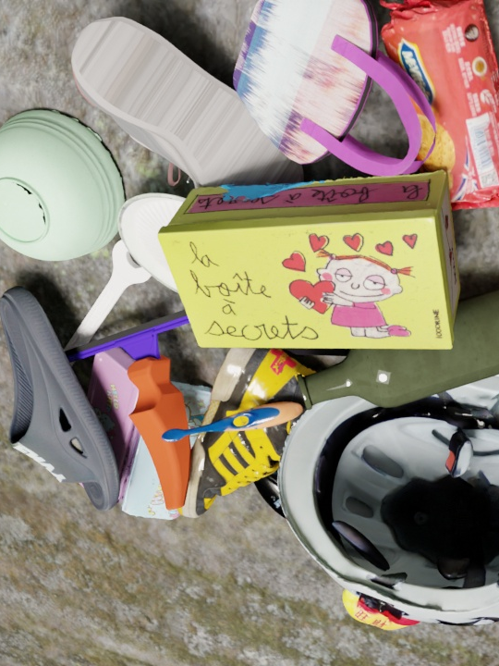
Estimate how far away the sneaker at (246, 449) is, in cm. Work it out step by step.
Edges: (258, 348), (197, 516)
Physical size across the line of sight: about 18.6 cm
Size in the image = sqrt((258 - 197)^2 + (516 - 348)^2) = 179 px
Focal length: about 850 px
Distance = focal length * physical size / size in the image = 850 * 18.6 / 179 = 88.3 cm
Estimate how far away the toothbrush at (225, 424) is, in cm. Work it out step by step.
Edges: (161, 437), (303, 408)
Physical size across the line of sight: about 13.7 cm
Size in the image = sqrt((303 - 161)^2 + (437 - 408)^2) = 145 px
Distance = focal length * physical size / size in the image = 850 * 13.7 / 145 = 80.3 cm
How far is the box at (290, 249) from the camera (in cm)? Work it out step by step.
Edges: (171, 276), (456, 256)
Physical size across the line of sight: about 22.8 cm
Size in the image = sqrt((456 - 171)^2 + (276 - 256)^2) = 286 px
Distance = focal length * physical size / size in the image = 850 * 22.8 / 286 = 67.8 cm
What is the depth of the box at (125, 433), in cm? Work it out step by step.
Edges: (129, 354), (130, 515)
Physical size across the line of sight: about 18.4 cm
Size in the image = sqrt((130 - 129)^2 + (515 - 354)^2) = 161 px
Distance = focal length * physical size / size in the image = 850 * 18.4 / 161 = 97.1 cm
